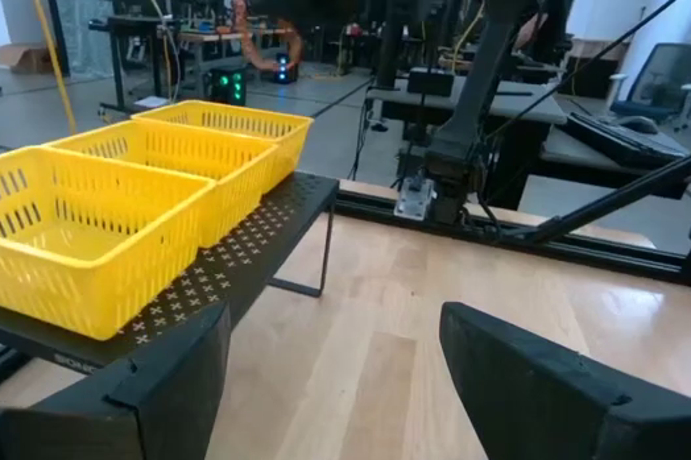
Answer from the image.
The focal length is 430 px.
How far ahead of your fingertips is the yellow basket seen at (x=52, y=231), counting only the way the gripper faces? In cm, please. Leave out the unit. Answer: 20.0
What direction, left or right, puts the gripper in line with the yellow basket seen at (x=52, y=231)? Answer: left
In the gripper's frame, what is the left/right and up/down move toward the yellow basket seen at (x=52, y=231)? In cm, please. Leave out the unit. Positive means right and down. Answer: [-19.2, 4.4]
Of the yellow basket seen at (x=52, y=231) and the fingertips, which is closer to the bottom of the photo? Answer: the fingertips
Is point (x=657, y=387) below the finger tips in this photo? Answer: yes
